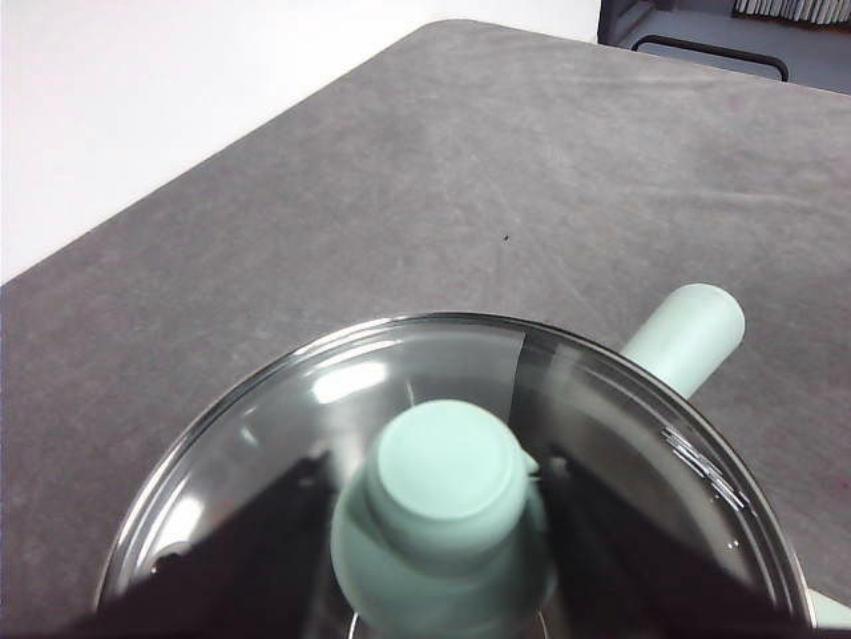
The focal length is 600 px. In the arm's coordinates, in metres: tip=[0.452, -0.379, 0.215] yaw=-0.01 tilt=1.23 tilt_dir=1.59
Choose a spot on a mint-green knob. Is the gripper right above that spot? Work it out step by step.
Mint-green knob: at (446, 478)
Spot straight below the gripper: (440, 465)
Error right in the picture ≈ 0.002 m
Error up in the picture ≈ -0.010 m
Picture right, in the arm's axes = (cos(yaw), sin(yaw)) = (cos(-0.01), sin(-0.01)) = (1.000, -0.010)
Picture up, in the arm's axes = (-sin(yaw), cos(yaw)) = (0.010, 1.000)
Move = error right × picture right + error up × picture up = 0.002 × (1.000, -0.010) + (-0.010) × (0.010, 1.000) = (0.002, -0.010) m
New position = tip + move = (0.452, -0.379) + (0.002, -0.010) = (0.454, -0.389) m
Length of the move = √(0.002² + (-0.010)²) = 0.010 m
Lined up (within 0.02 m)? 0.010 < 0.02, so yes
